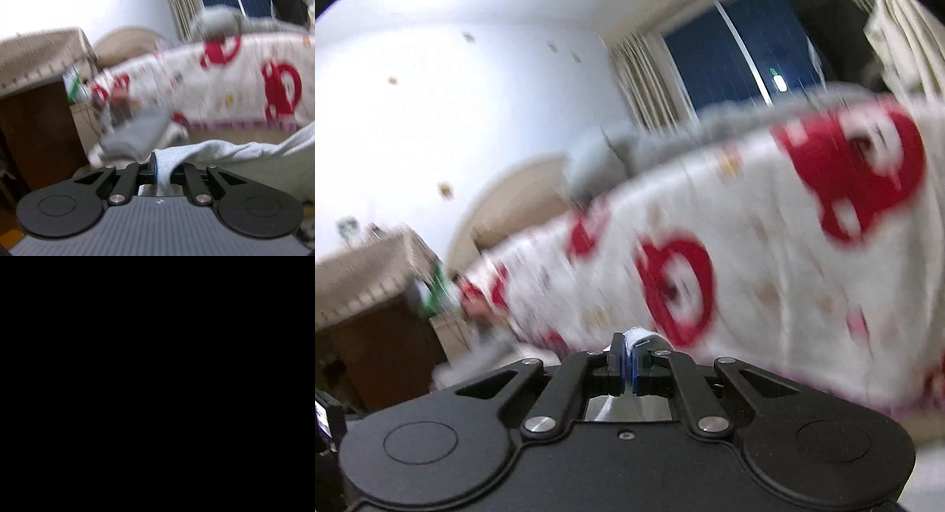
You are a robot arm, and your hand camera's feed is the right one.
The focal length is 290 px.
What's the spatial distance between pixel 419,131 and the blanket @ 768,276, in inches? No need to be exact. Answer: 78 inches
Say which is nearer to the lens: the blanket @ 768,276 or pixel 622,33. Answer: The blanket @ 768,276
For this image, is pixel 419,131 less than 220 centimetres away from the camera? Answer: Yes
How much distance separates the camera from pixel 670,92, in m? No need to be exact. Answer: 2.21 metres
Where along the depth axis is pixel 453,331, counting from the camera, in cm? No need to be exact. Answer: 116 centimetres
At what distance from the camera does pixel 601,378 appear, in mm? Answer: 93 millimetres
